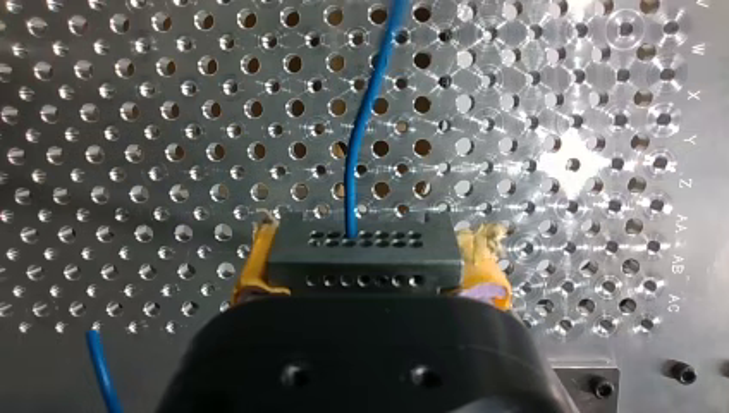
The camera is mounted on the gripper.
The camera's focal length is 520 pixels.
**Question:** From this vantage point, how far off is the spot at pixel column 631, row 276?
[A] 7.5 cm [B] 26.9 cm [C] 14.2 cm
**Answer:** [B] 26.9 cm

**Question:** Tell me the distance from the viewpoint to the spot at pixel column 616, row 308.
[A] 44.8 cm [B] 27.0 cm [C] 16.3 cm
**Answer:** [B] 27.0 cm

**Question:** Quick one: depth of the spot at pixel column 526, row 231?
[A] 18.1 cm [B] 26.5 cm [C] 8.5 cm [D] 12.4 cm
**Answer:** [B] 26.5 cm

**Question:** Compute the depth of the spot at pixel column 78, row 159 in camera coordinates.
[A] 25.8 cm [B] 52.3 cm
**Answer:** [A] 25.8 cm

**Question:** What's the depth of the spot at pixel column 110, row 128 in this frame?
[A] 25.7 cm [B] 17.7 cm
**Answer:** [A] 25.7 cm

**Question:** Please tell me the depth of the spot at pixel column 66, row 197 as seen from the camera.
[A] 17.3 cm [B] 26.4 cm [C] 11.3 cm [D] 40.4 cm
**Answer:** [B] 26.4 cm

